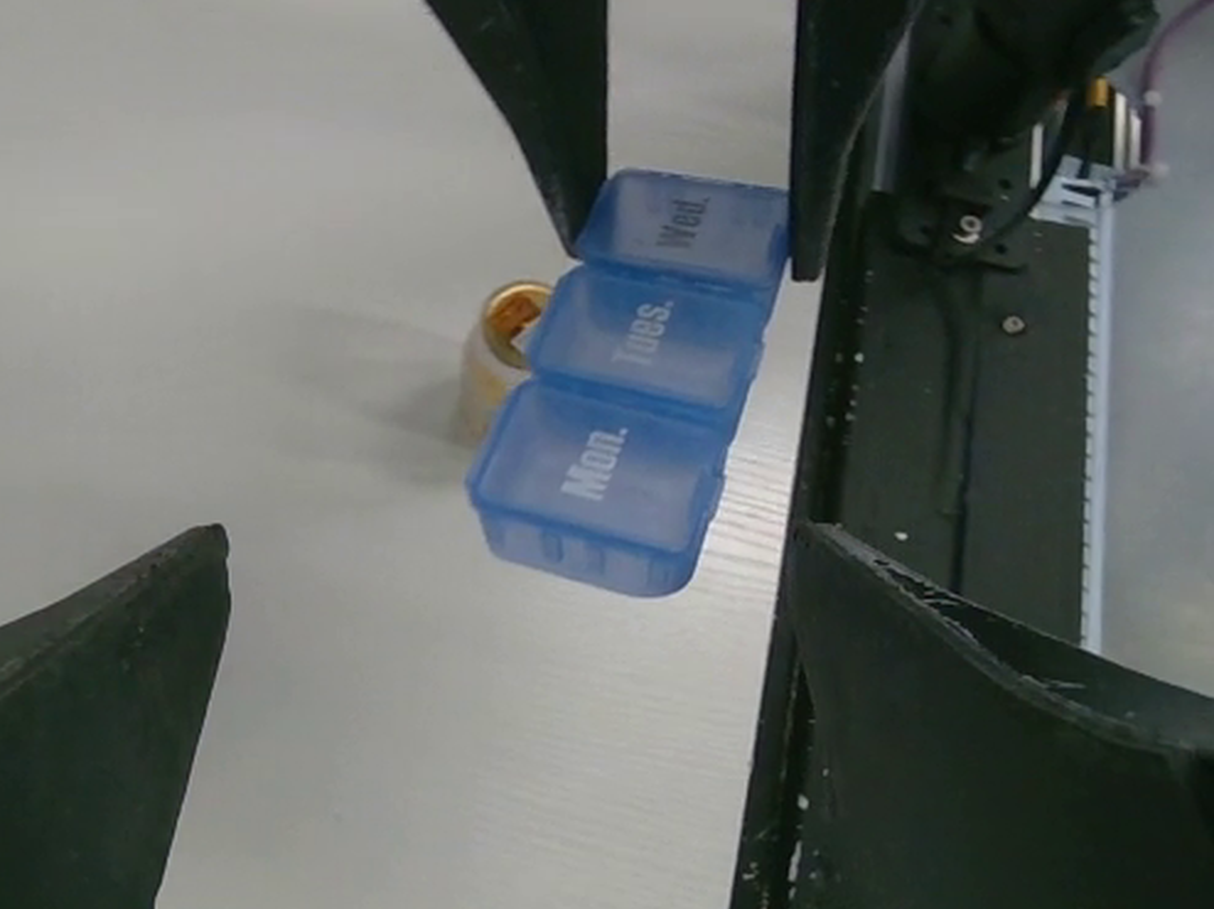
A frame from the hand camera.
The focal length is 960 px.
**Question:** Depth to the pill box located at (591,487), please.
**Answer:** 16.5 centimetres

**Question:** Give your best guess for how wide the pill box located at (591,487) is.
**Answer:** 4.2 centimetres

